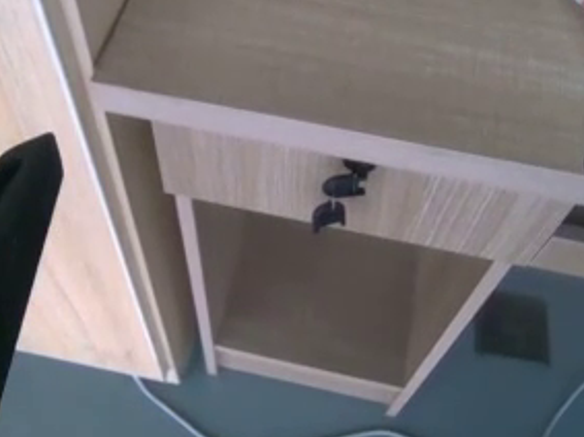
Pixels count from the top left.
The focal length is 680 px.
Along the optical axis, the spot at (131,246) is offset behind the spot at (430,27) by 16 centimetres.
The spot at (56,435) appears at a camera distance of 99 centimetres.
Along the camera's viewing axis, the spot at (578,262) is 52 centimetres out.
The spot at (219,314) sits 91 centimetres from the camera.
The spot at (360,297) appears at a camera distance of 98 centimetres.
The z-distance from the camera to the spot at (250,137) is 43 centimetres.
